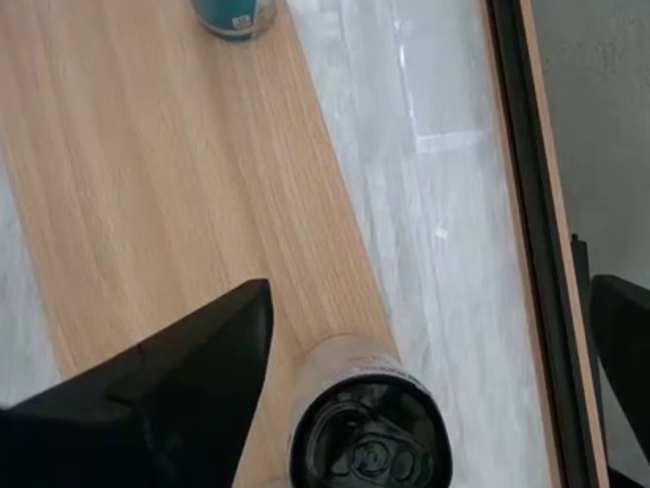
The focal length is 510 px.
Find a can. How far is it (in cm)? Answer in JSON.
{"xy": [371, 458], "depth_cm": 16.3}
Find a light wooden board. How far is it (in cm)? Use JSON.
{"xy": [179, 188], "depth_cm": 32.2}
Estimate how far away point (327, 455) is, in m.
0.162
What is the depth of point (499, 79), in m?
0.404
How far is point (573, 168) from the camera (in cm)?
130.6
